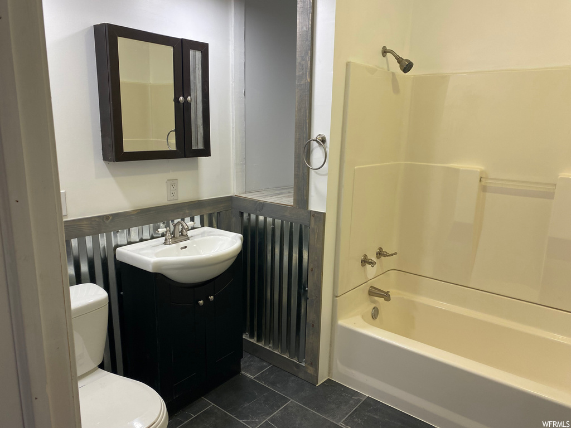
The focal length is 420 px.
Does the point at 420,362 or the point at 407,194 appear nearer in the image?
the point at 420,362

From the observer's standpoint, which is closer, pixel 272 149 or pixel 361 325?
pixel 361 325

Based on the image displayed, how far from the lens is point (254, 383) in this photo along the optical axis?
2.36 m

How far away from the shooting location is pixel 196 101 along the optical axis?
2289 millimetres

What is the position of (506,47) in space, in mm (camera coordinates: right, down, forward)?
(1156, -872, 2189)

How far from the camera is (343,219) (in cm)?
223

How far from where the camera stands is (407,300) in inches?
104

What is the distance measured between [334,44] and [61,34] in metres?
1.21

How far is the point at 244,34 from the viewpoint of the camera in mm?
2543

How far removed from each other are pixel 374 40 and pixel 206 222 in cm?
141

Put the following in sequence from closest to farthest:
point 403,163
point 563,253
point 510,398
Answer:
point 510,398 < point 563,253 < point 403,163

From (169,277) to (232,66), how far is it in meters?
1.36

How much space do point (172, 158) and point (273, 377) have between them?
1.37m

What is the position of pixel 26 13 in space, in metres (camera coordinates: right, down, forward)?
(-0.27, -0.21, 0.43)

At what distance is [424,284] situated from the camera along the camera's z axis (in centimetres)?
262

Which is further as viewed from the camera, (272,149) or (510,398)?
(272,149)

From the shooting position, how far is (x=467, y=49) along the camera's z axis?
91.2 inches

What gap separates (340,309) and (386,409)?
0.55 m

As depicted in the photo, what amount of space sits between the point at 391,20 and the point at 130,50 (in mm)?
1408

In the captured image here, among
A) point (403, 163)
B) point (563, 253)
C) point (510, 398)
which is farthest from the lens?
point (403, 163)

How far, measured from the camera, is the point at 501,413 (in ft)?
5.97

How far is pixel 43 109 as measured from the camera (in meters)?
0.46

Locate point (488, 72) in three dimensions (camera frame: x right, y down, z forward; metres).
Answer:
(1.09, -0.76, 2.25)
